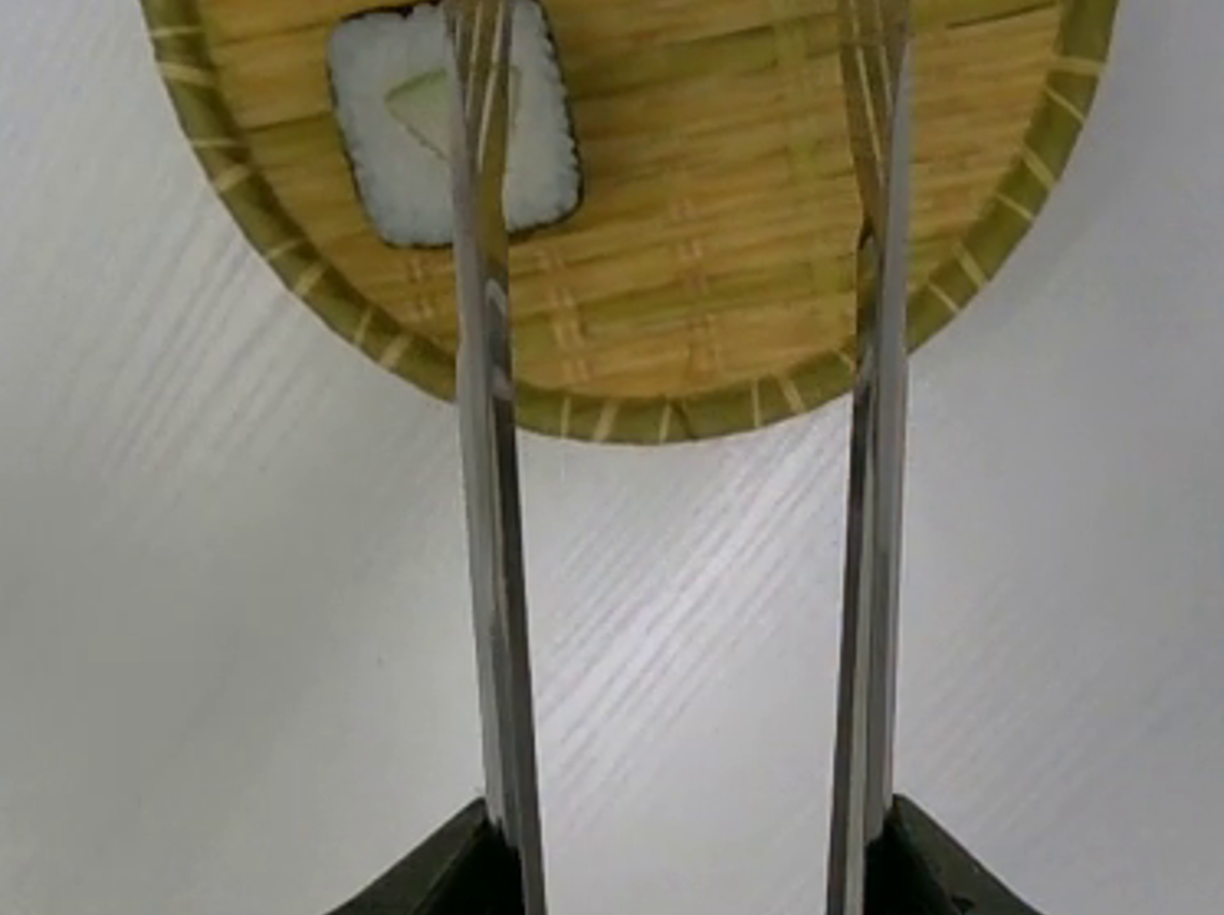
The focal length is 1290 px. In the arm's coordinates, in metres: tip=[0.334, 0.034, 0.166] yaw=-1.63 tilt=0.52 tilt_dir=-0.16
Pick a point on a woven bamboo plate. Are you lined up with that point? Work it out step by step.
Woven bamboo plate: pixel (687, 309)
Where the gripper would land: (654, 500)
Gap right in the image ~ 0.006 m
Gap up in the image ~ 0.043 m
Image right, in the arm's axes = (cos(yaw), sin(yaw)) = (cos(-1.63), sin(-1.63)) = (-0.059, -0.998)
Image up, in the arm's axes = (-sin(yaw), cos(yaw)) = (0.998, -0.059)
Move = gap right * image right + gap up * image up = 0.006 * (-0.059, -0.998) + 0.043 * (0.998, -0.059) = (0.043, -0.009) m
Goal = tip + move = (0.334, 0.034) + (0.043, -0.009) = (0.377, 0.025) m
Distance to move = sqrt(0.043**2 + (-0.009)**2) = 0.044 m
Lined up (within 0.02 m)? 0.044 >= 0.02, so no
